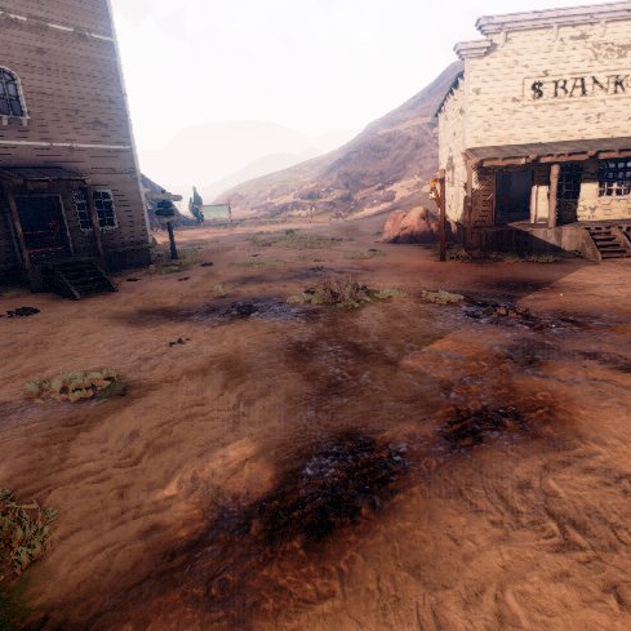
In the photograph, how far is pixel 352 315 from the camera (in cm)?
950

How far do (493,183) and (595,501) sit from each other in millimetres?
15482

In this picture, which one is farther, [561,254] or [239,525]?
[561,254]

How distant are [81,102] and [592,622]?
1965 cm

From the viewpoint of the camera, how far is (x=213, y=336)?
8.88 metres

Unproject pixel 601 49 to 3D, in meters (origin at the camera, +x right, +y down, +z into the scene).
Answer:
(10.96, -10.17, 14.40)

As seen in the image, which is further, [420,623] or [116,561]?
[116,561]

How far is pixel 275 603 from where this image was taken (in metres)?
3.14

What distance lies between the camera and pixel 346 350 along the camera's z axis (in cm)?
766

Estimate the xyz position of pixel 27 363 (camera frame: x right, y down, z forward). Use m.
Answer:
(-5.36, 0.86, 8.29)

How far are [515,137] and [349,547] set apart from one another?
1730 cm

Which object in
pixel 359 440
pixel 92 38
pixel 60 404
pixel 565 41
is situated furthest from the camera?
pixel 92 38

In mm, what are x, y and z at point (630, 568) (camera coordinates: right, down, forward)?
(2351, 1878, 3002)

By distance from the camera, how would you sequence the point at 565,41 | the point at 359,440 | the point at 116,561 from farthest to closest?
the point at 565,41, the point at 359,440, the point at 116,561

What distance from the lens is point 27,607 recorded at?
3.38 m

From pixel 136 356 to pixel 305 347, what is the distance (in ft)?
10.3

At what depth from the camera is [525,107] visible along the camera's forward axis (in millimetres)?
15483

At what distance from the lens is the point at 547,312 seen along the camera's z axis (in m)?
8.69

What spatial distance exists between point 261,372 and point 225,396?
849 millimetres

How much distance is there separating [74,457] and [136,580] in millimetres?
2245

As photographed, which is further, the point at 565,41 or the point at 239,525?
the point at 565,41

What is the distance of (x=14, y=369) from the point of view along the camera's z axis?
8.08 metres

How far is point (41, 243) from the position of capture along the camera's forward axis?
2148 centimetres
